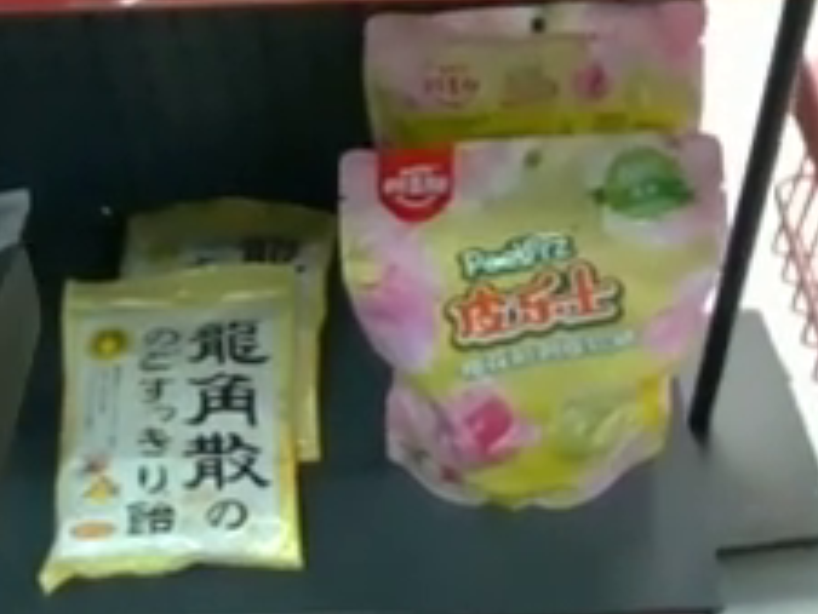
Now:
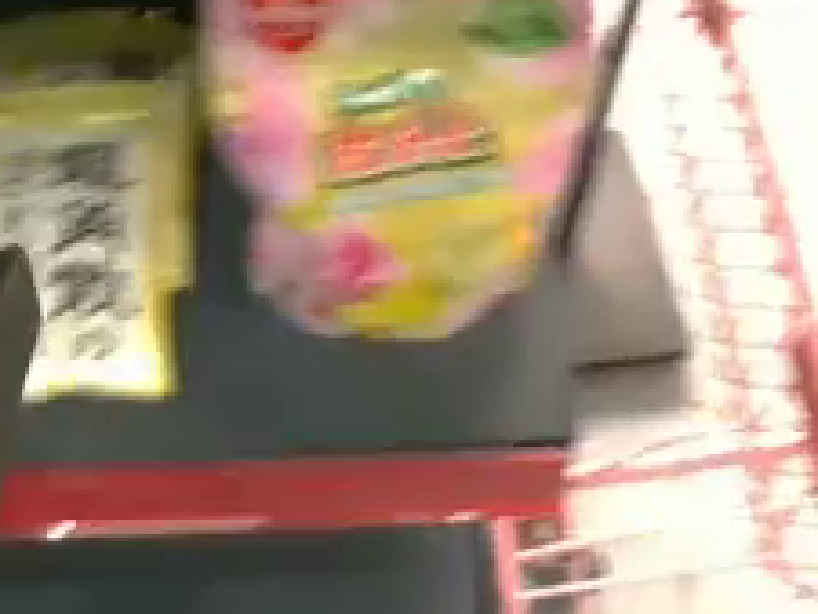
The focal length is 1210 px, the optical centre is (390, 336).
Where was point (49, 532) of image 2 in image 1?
out of view
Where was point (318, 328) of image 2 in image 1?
[449, 496]
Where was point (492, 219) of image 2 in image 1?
[624, 383]
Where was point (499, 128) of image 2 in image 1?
[627, 289]
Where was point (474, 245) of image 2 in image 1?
[606, 408]
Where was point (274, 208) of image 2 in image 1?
[404, 374]
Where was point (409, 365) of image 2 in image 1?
[543, 536]
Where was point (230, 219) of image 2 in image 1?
[361, 389]
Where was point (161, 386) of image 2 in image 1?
[293, 556]
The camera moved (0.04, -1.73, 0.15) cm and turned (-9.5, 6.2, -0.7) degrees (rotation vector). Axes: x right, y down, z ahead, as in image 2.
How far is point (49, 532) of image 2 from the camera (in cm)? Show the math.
Match in image 1: out of view, so can't triangulate
Depth by eye ≈ 59.2 cm
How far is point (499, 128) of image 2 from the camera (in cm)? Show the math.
Match in image 1: (627, 289)
Lens distortion: small
With the camera's turn undone = (627, 289) rotated by (9.5, -6.2, 0.7) degrees = (498, 89)
Parallax in y = 89 - 128 = -39 px
Pixels from centre = 89 - 336 = -247 px
Depth = (focal length × move down - pixels from centre × move ahead) / parallax = (1210 × (-1.73) - (-247) × 0.15) / (-39) = (-2093.3 - (-37.05)) / (-39) = -2056.25 / (-39) = 52.7 cm
